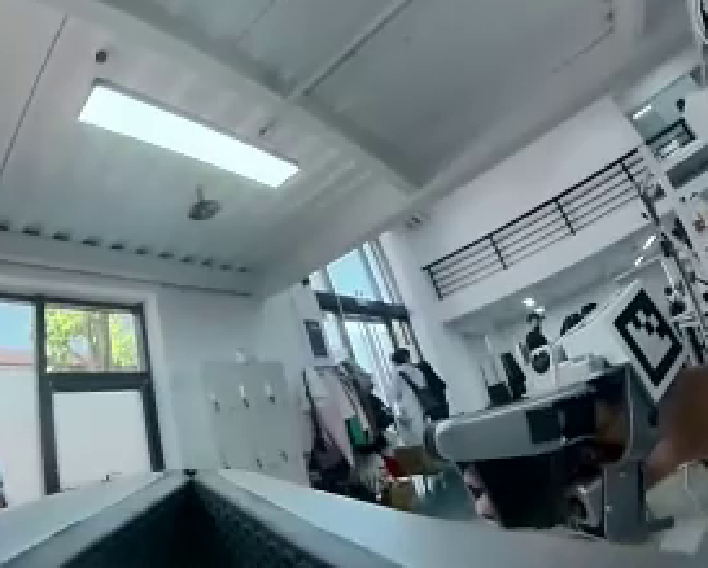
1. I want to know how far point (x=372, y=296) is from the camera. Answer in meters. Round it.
7.25 m
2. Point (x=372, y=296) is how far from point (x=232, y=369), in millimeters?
4631 mm
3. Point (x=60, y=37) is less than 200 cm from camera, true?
Yep
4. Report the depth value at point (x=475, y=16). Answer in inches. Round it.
79 in
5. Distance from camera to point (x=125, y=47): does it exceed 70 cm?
Yep
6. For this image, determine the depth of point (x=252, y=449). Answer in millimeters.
2673 mm
